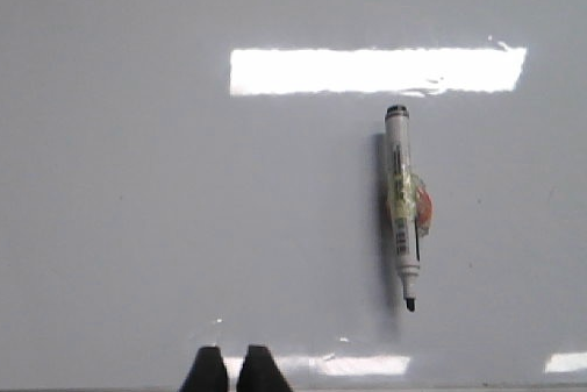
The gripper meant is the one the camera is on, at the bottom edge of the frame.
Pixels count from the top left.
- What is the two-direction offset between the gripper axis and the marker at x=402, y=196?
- Right 108mm / down 36mm
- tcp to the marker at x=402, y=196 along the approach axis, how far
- 239mm
